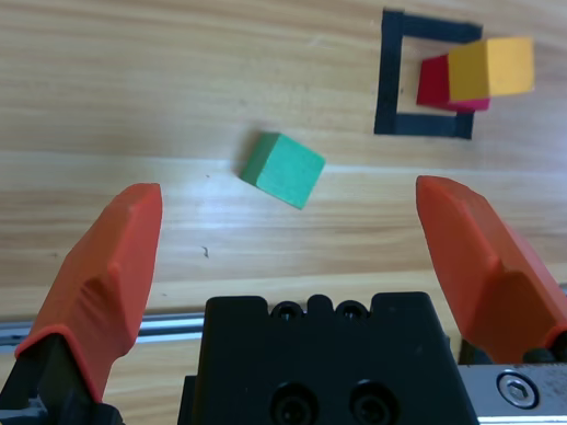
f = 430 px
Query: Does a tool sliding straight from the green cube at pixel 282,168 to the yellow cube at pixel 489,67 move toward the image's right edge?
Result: Yes.
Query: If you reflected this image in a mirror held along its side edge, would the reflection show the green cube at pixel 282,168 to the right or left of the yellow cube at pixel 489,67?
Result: Right.
